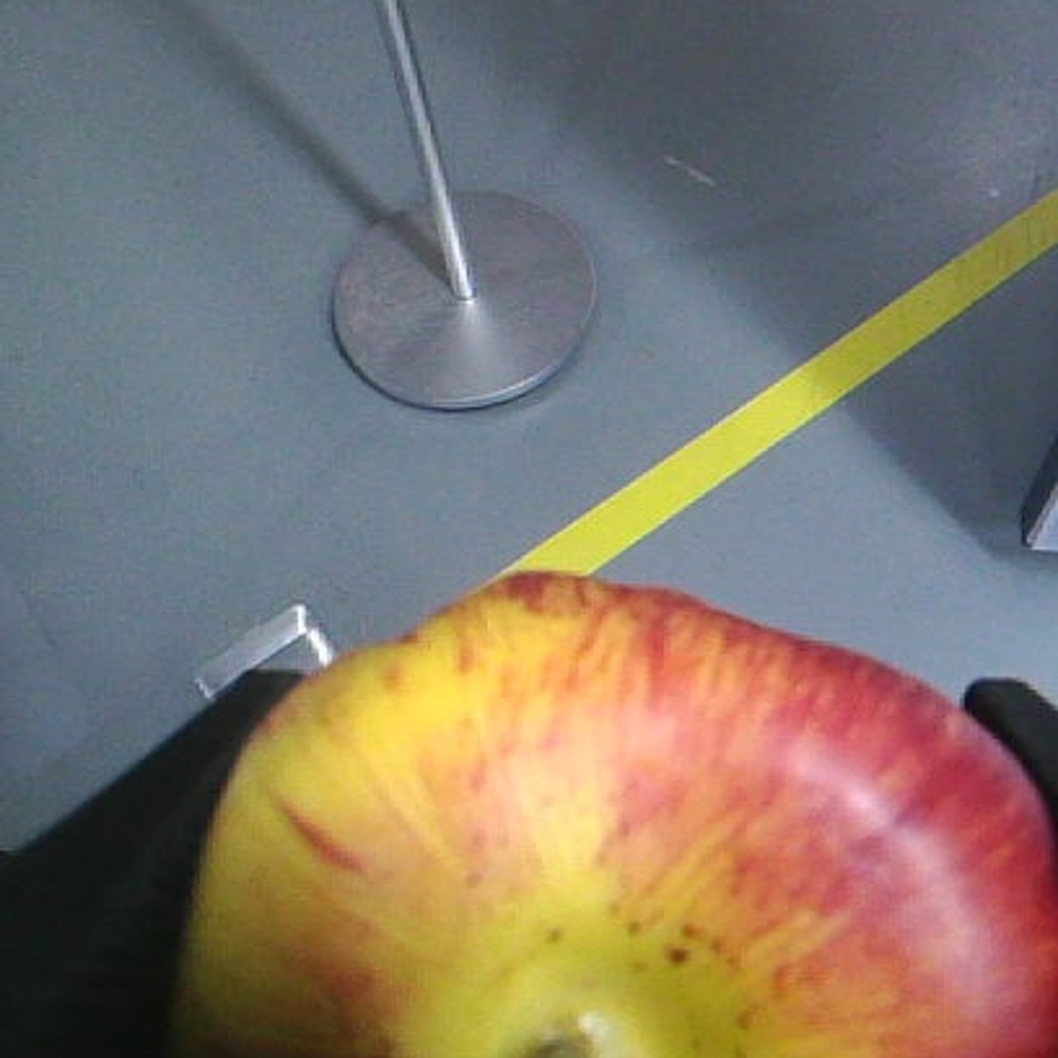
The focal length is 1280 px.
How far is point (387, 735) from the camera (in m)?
0.089
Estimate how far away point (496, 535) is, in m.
1.240
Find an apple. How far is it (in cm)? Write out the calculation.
Location: (587, 846)
Edge pixels: (206, 842), (1054, 842)
Span in the image = 1054 − 206 = 848 px
Actual span ≈ 6.0 cm
Depth = focal length × actual span / span in the image = 1280 × 6.0 / 848 = 9.1 cm
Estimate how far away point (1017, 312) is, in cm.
134.8
